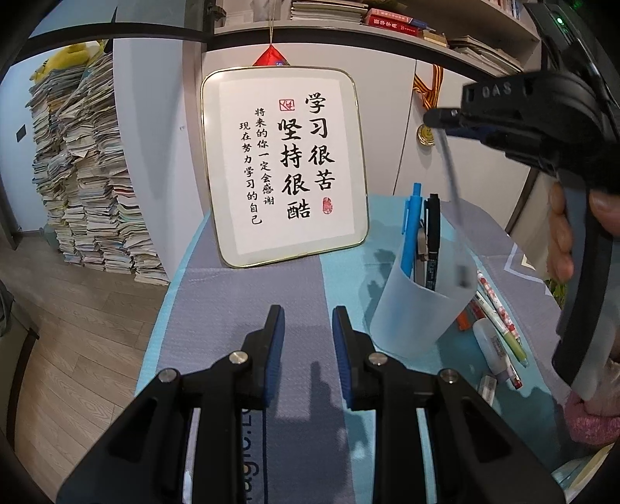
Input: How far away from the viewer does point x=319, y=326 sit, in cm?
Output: 22.2 centimeters.
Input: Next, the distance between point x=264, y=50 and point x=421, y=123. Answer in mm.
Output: 428 millimeters.
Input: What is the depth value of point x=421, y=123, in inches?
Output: 19.8 inches.
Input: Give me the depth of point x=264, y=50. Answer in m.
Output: 0.385 meters.
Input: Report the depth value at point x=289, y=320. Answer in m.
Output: 0.225 meters.
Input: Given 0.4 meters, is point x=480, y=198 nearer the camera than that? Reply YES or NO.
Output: NO.
